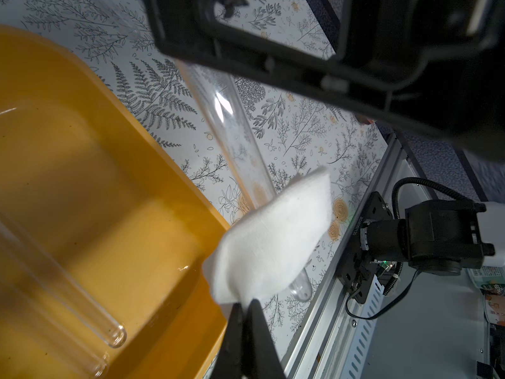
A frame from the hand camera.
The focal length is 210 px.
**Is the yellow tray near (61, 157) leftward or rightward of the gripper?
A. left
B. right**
A

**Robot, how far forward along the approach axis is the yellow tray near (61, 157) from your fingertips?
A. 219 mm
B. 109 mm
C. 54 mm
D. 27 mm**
B

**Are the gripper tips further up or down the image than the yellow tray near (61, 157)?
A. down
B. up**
A

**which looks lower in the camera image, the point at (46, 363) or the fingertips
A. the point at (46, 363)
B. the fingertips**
A

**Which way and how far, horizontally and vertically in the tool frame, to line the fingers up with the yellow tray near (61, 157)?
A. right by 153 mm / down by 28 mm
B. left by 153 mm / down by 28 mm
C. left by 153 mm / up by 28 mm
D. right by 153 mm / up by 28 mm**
C

